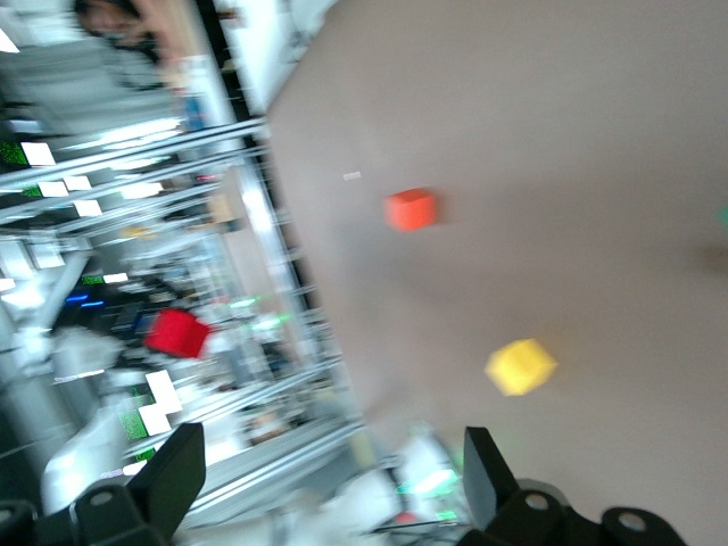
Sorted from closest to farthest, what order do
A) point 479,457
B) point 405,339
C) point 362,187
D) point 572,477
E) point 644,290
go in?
point 479,457 → point 644,290 → point 572,477 → point 362,187 → point 405,339

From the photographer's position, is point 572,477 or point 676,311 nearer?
point 676,311

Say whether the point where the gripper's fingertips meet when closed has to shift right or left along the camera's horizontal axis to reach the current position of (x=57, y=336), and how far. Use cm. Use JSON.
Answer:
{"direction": "left", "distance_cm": 28.8}

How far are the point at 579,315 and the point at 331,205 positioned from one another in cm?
76.5

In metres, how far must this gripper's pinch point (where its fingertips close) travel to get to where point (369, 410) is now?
1.474

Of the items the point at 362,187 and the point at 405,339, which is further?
the point at 405,339

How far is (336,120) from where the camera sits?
0.942 metres

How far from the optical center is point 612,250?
17.38 inches

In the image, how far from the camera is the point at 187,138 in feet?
4.747

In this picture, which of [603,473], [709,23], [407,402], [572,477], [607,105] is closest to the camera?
[709,23]

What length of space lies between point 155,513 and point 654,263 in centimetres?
44.1

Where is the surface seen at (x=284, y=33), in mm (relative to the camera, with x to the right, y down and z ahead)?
(-193, -567, 1027)

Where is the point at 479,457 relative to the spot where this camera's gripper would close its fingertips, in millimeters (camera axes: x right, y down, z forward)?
(43, -7, -38)

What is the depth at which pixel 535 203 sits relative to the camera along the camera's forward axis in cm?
51.4

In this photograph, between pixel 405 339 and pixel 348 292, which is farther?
pixel 348 292

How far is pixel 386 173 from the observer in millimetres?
823

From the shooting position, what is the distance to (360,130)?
0.858 metres

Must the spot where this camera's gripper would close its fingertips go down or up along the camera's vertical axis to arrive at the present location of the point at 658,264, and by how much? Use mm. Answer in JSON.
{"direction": "up", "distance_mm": 69}

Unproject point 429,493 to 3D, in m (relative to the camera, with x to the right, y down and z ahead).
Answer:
(0.144, 0.503, 1.009)

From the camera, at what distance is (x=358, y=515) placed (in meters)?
0.934

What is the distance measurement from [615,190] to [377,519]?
2.763ft

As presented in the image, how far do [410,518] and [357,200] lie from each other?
0.756 meters

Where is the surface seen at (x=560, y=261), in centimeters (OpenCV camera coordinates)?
(22.5, -1.6, 51.1)

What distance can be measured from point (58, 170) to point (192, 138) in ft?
1.308

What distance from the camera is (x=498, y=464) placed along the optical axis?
0.121 m

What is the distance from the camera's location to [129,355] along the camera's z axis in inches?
15.97

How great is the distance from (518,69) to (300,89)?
71.7 centimetres
